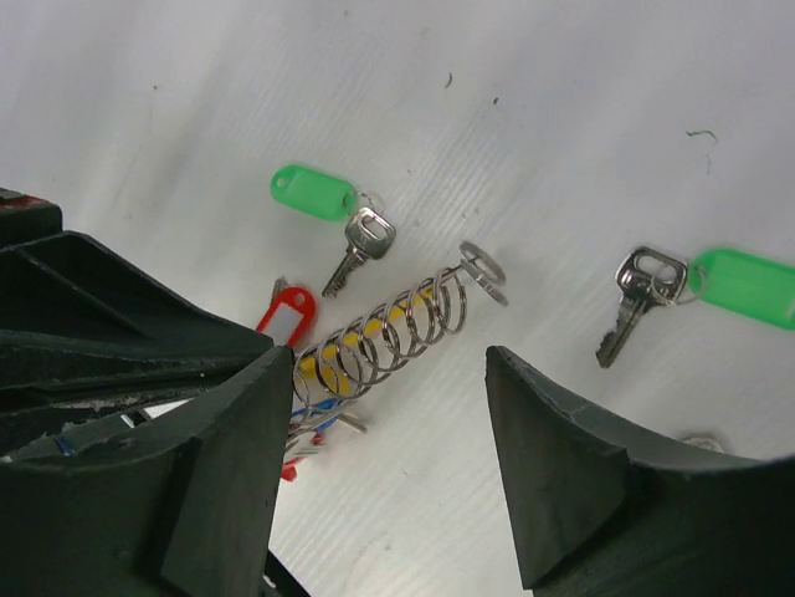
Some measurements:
Prompt: If the green-tagged key @ column 749, row 285 were pushed sideways toward the image's nearest edge, would it go left or right?
(1) left
(2) right
Response: (2)

Prompt: To keep the bare key @ column 370, row 235 from colliding with the green-tagged key @ column 749, row 285, which sideways direction in the image should it not be moved, left or right?
(1) left
(2) right
Response: (2)

